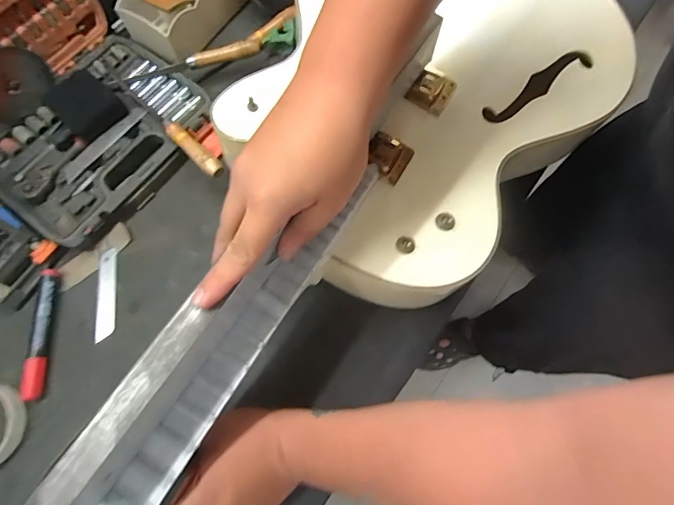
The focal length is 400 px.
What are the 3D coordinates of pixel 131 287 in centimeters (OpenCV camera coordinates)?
(-24.2, 4.1, 46.7)

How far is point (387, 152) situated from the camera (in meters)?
0.385

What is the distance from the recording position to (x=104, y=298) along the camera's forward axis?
450mm

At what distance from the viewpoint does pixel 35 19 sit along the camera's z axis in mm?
453

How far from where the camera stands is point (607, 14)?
1.515 ft

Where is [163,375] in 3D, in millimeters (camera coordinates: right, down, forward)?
(-120, 86, 275)

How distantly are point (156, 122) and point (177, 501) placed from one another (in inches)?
15.90

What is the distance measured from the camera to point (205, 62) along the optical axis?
1.667 feet

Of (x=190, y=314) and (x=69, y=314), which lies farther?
(x=69, y=314)

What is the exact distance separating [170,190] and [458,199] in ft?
1.107

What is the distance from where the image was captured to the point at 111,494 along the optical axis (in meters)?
0.297

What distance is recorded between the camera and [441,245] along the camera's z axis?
0.366 m

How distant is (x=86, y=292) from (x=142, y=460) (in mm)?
234

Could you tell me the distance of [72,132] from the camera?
1.595 feet

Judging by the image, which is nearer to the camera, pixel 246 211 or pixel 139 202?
pixel 246 211

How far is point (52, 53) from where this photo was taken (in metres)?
0.490

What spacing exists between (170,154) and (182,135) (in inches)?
1.40

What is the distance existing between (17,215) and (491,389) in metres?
1.010

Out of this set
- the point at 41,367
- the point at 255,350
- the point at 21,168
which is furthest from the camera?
the point at 21,168

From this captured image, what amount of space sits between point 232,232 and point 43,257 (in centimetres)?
29.6

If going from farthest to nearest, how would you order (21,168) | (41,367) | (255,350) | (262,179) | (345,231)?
(21,168) > (41,367) > (345,231) > (255,350) > (262,179)

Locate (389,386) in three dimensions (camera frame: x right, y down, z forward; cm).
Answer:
(5.7, 14.5, 43.1)

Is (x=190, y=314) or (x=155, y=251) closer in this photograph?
(x=190, y=314)
